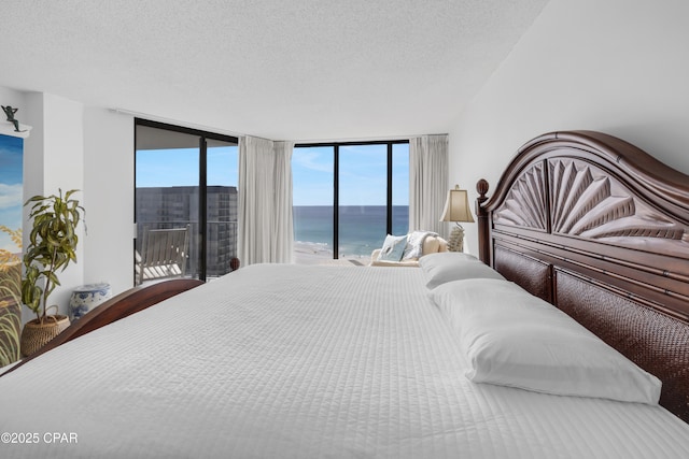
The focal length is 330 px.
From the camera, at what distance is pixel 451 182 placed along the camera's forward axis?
4.79 m

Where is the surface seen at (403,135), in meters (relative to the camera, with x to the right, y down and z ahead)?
(0.91, -1.45, 5.14)

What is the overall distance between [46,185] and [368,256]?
4257mm

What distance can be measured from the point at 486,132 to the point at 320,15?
1.80m

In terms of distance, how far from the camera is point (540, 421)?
73cm

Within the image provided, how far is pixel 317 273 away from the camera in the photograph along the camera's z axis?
2512mm

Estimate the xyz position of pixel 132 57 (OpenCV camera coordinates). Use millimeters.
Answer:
(-1614, -1314, 2535)

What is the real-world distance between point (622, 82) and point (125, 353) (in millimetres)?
1979

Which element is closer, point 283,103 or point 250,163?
point 283,103

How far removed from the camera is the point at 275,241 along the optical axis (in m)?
5.63

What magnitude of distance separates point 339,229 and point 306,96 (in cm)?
269

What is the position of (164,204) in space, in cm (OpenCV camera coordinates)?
(-252, -35, 464)

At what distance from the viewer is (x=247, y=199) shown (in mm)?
5395

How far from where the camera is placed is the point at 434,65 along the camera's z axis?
105 inches

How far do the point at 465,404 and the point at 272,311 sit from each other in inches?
38.5

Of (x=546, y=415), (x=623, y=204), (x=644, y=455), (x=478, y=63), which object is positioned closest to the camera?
(x=644, y=455)

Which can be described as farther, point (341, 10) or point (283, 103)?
point (283, 103)

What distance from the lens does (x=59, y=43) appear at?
2334mm

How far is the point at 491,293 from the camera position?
52.2 inches

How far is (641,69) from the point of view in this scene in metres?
1.15

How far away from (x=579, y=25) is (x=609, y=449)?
5.74 ft

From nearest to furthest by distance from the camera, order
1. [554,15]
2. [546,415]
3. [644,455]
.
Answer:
[644,455] → [546,415] → [554,15]

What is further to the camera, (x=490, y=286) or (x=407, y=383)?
(x=490, y=286)
